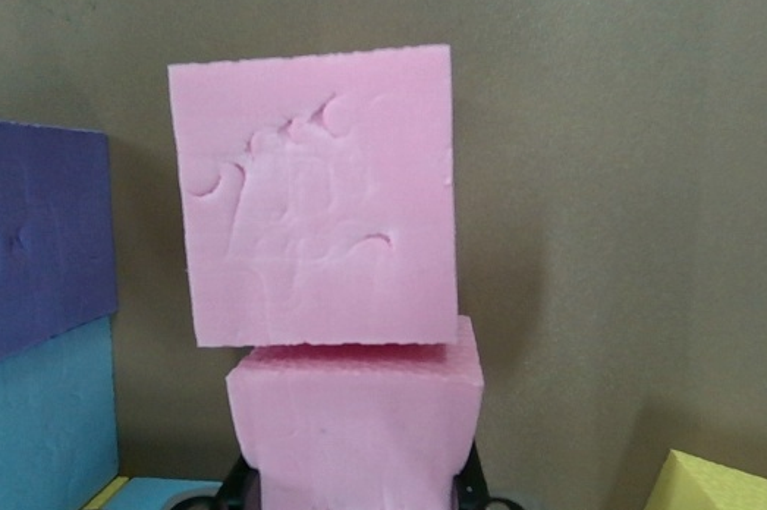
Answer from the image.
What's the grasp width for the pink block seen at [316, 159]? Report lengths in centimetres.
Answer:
5.5 cm
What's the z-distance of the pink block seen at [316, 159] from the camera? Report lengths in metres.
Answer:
0.115 m
